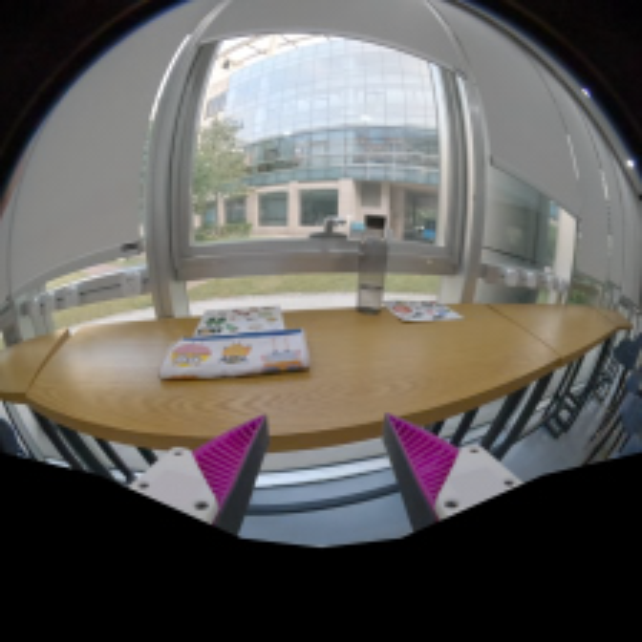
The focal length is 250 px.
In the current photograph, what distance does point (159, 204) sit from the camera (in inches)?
15.35

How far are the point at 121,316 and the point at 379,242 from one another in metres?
0.72

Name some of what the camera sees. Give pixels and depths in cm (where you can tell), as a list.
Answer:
- curved wooden counter (345, 379)
- sheet (422, 310)
- thick white column (173, 173): 38.6 cm
- colourful open magazine (236, 353)

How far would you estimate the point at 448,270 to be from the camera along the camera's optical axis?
22.81 inches

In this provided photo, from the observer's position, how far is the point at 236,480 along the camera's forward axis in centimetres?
8.3

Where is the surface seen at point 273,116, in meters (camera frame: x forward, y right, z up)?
(0.432, -0.113, 0.481)

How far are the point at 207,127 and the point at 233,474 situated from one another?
2.144 ft

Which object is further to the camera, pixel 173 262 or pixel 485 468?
pixel 173 262

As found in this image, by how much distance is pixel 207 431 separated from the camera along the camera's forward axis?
0.19 metres

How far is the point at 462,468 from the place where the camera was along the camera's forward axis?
0.08 metres

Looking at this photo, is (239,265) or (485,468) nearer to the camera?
(485,468)

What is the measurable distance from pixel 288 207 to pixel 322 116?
25.8 centimetres

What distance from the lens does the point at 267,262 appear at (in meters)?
0.54

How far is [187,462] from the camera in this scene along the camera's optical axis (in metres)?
0.08

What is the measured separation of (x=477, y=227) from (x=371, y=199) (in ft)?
0.89

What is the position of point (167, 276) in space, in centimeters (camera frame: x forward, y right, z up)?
(45.6, -32.7, 9.3)

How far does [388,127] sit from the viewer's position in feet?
1.56

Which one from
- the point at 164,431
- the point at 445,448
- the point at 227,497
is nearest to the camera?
the point at 227,497
